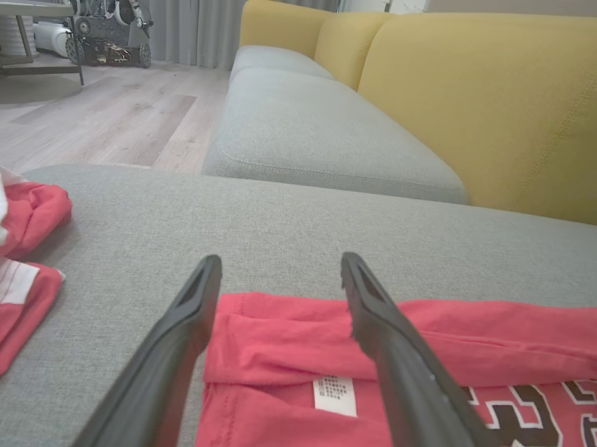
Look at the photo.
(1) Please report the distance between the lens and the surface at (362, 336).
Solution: 8.4 centimeters
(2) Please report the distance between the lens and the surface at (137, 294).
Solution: 21.0 centimeters
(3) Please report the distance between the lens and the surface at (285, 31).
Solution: 251.7 centimeters
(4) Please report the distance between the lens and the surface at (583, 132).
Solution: 54.4 centimeters
